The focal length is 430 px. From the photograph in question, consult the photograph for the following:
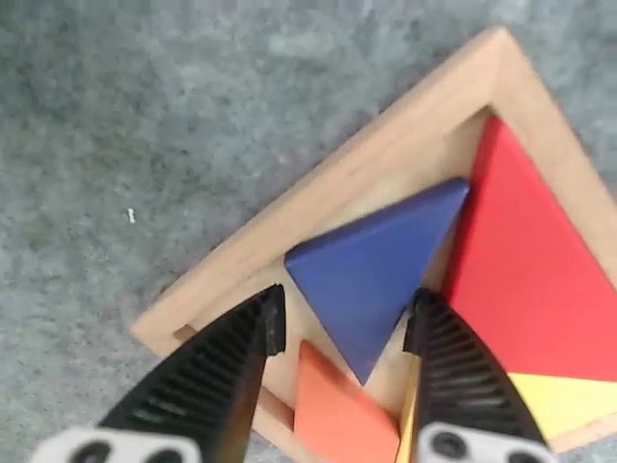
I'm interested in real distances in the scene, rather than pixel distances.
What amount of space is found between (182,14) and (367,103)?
43 millimetres

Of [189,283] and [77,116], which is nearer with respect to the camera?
[77,116]

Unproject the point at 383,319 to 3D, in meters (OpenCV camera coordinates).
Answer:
(0.019, 0.026, 0.128)

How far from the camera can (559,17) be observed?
8.7cm

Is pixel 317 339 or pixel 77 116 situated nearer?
pixel 77 116

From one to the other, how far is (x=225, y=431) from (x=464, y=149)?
0.083 m

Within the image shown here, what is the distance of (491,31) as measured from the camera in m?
0.089

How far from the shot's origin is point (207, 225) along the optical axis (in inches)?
4.47

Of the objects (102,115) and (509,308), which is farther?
(509,308)

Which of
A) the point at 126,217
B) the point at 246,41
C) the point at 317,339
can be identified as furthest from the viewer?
the point at 317,339

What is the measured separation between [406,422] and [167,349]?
0.269 feet

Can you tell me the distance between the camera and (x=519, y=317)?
0.123 m

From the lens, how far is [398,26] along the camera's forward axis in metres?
0.090

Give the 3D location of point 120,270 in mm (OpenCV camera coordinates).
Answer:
(-54, 11, 121)

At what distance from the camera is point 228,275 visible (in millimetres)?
121

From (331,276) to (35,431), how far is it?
0.420 ft

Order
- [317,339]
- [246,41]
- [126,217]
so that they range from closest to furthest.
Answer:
1. [246,41]
2. [126,217]
3. [317,339]

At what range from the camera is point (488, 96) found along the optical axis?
95 mm

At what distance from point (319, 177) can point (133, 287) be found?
2.49 inches

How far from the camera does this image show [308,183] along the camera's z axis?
0.107 m

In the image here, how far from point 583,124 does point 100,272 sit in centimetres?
12.8

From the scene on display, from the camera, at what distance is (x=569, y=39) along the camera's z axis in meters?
0.089

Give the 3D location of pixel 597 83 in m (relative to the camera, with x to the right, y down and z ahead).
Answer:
(0.060, -0.032, 0.093)
